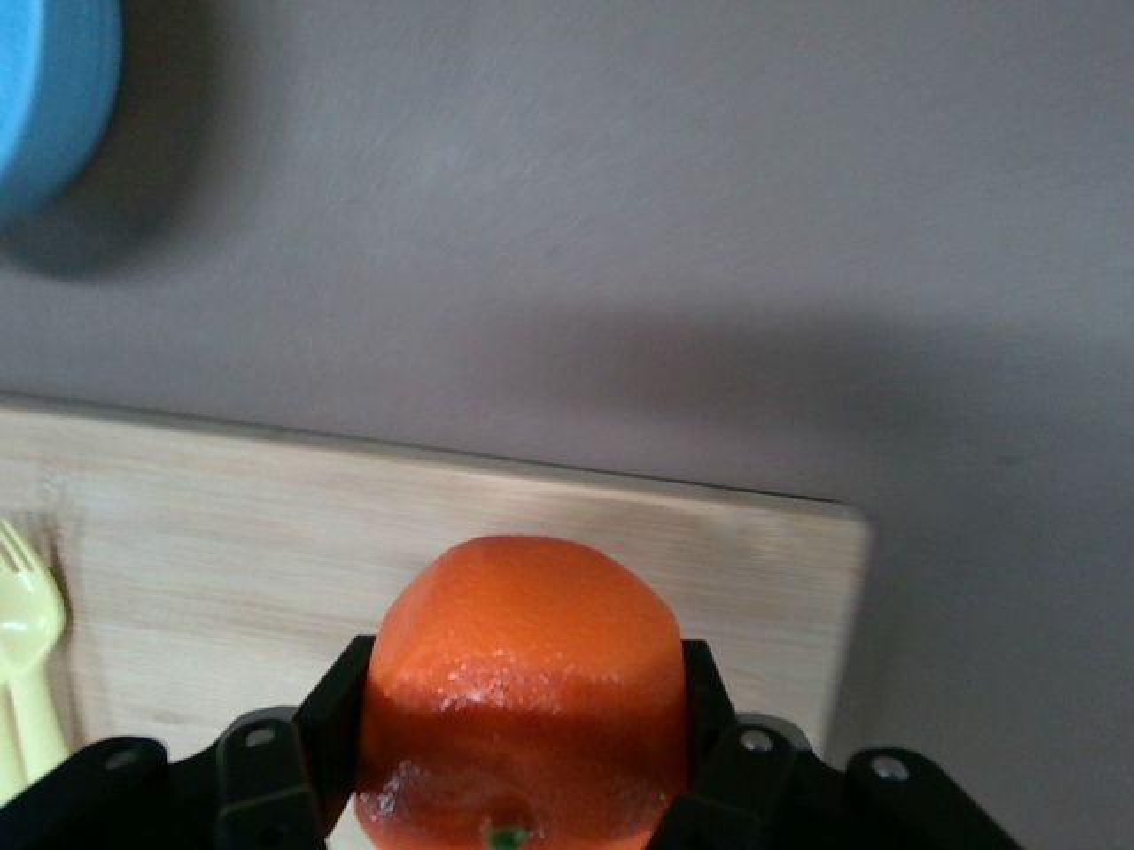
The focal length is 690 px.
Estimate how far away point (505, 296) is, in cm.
20.9
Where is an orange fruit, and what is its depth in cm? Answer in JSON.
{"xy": [525, 716], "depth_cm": 11.9}
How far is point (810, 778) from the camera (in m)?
0.109
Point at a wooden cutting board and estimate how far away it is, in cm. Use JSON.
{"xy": [225, 558], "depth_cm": 22.5}
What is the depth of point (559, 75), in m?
0.193
